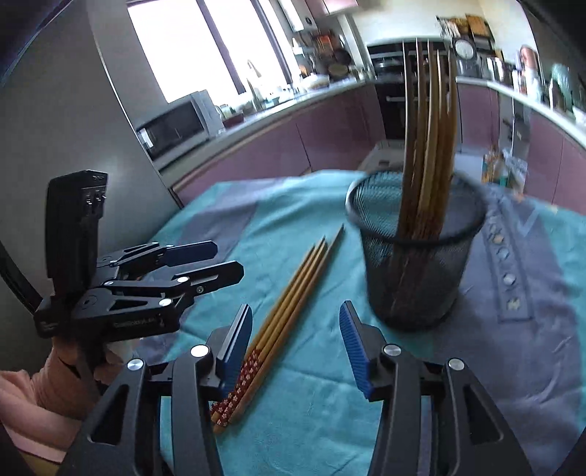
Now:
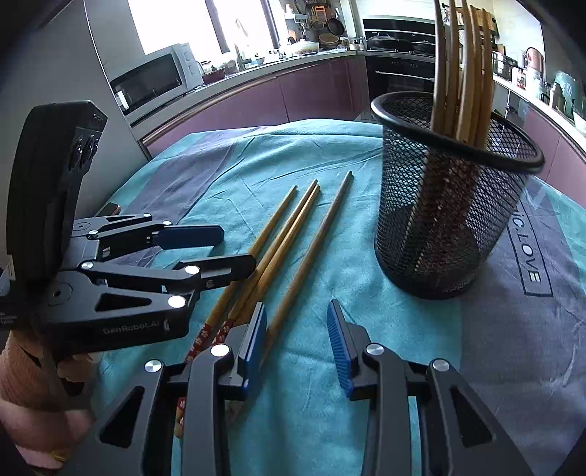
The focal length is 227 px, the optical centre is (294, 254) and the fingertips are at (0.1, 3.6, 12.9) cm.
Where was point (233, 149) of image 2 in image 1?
[257, 206]
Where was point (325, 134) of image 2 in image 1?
[333, 188]
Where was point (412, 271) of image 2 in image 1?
[393, 308]
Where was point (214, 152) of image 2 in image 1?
[239, 209]
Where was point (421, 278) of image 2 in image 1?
[401, 314]
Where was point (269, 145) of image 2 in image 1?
[287, 202]
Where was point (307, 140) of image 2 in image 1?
[318, 197]
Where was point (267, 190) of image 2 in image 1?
[286, 245]
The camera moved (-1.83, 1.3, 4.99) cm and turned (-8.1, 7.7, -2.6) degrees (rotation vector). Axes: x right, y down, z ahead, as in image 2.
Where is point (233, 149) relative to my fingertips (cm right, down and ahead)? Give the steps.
Same point in image 1: (257, 206)
Lens distortion: too large to triangulate
Depth ≈ 27.1 cm
Right of the camera ≈ -8.1 cm
Down from the camera ≈ -14.1 cm
From the fingertips = (right, down, depth) - fingertips = (-8.1, -14.1, 27.1) - (0.1, 3.6, 12.9) = (-8.2, -17.7, 14.2) cm
Is that point where the fingertips would close? no
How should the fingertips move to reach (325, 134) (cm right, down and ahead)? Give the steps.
Same point in image 1: (333, 188)
Lens distortion: too large to triangulate
Depth ≈ 25.1 cm
Right of the camera ≈ 3.8 cm
Down from the camera ≈ -15.0 cm
From the fingertips = (right, down, depth) - fingertips = (3.8, -15.0, 25.1) - (0.1, 3.6, 12.9) = (3.7, -18.6, 12.2) cm
Is that point where the fingertips would close? no
